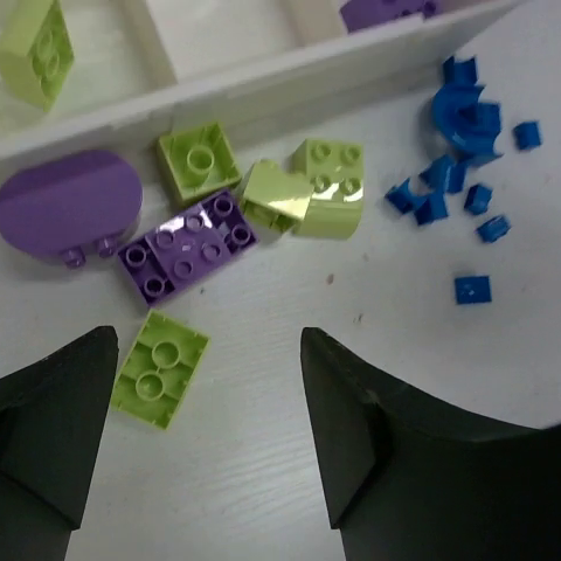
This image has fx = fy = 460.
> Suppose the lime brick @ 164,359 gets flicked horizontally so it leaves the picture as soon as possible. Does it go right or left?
left
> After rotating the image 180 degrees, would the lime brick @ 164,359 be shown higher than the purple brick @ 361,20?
yes
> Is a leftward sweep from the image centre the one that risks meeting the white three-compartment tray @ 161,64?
yes
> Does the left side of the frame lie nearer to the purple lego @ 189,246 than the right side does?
yes
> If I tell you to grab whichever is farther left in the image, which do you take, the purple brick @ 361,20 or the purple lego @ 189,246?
the purple lego
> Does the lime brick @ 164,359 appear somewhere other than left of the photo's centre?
no
